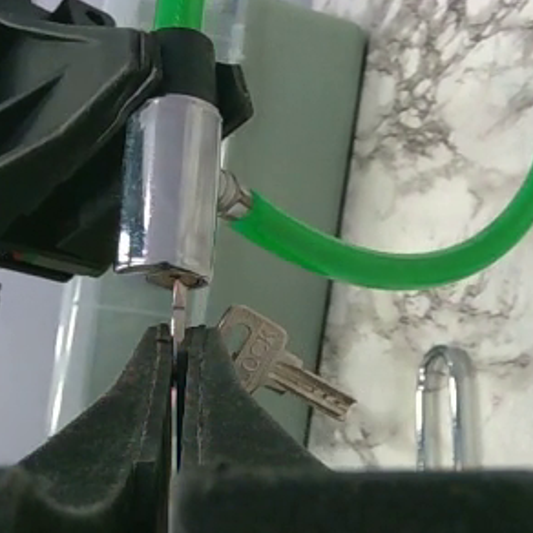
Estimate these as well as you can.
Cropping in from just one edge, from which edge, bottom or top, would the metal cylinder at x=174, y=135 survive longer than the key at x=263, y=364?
bottom
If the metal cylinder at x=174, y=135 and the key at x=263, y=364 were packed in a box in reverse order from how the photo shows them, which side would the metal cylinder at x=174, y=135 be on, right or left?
right
